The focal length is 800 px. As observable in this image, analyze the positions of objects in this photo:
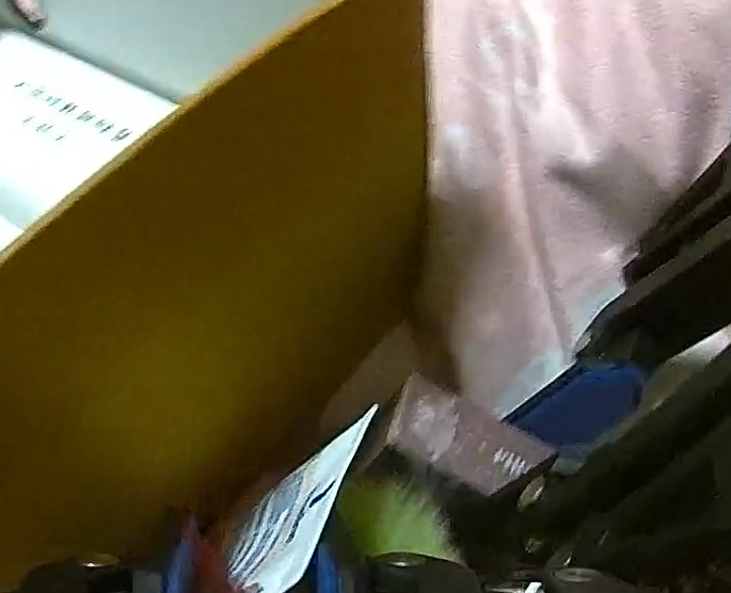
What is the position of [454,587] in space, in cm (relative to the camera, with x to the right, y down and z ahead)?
(1.2, 3.7, 9.7)

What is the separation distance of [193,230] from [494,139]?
0.313 feet

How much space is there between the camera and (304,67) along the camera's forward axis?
0.140 meters

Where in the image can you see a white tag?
[296, 522]

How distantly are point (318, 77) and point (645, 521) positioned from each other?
9.7cm

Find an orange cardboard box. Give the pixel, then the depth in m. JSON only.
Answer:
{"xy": [93, 372], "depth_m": 0.132}

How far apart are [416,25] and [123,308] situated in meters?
0.086

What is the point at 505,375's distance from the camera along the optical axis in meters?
0.216

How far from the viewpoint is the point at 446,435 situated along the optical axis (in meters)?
0.191

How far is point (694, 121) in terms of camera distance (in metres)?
0.174

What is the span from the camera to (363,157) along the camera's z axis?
172 millimetres

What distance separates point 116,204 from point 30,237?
16mm

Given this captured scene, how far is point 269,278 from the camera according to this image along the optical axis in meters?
0.165

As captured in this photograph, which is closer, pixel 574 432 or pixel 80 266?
pixel 80 266

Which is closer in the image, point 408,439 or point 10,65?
point 408,439

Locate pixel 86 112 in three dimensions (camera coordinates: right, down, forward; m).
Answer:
(-0.094, -0.065, 0.258)

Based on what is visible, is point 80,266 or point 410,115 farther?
point 410,115

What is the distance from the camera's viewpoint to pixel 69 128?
254mm

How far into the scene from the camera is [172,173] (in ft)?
0.409
